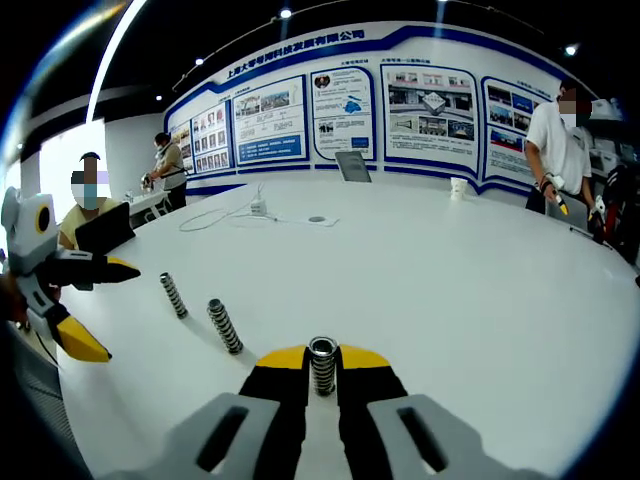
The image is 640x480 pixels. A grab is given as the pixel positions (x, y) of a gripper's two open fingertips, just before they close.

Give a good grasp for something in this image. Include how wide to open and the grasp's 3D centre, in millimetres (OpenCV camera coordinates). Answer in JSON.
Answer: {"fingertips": [[195, 334], [258, 323]], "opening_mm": 60, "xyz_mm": [-83, 71, 156]}

